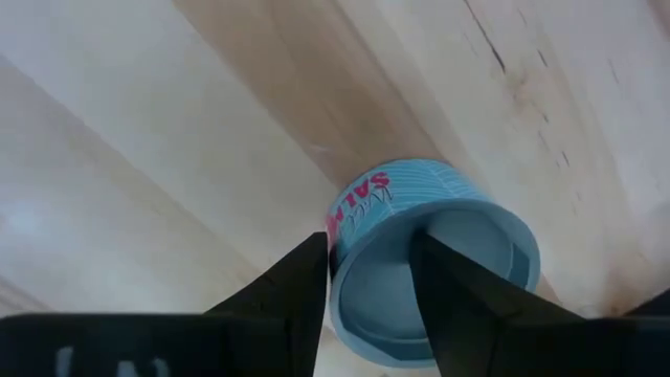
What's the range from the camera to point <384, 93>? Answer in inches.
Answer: 4.2 in
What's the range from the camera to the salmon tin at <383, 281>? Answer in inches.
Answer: 4.4 in
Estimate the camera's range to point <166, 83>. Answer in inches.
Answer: 3.9 in
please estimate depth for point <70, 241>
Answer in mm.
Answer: 115 mm
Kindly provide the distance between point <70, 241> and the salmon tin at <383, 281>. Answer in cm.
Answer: 10.7 cm
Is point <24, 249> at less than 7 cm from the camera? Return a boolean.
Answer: false
